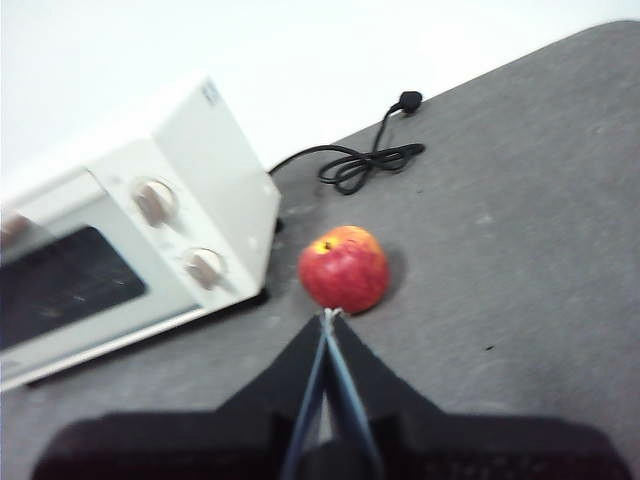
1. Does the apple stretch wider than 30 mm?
Yes
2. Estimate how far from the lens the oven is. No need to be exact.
398 mm
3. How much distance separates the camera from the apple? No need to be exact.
364 mm
